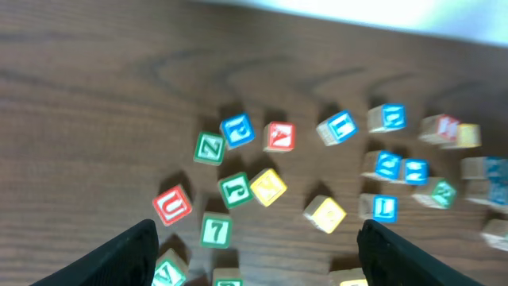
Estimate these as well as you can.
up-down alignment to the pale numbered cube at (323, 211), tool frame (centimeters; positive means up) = -12.7
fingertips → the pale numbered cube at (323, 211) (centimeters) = 21.8
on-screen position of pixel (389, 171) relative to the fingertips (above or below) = above
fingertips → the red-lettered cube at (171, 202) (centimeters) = 19.0
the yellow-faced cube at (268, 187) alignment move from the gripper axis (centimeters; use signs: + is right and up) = (1.5, -9.6)
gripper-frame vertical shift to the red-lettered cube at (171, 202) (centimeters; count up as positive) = -9.8
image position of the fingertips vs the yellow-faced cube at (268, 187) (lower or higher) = lower
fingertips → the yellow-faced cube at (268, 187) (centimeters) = 19.1
